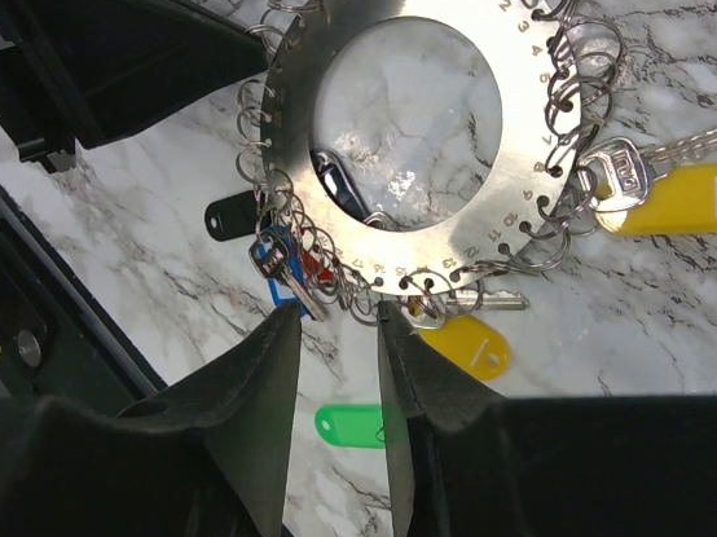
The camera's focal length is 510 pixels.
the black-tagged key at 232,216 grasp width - 2.2 centimetres
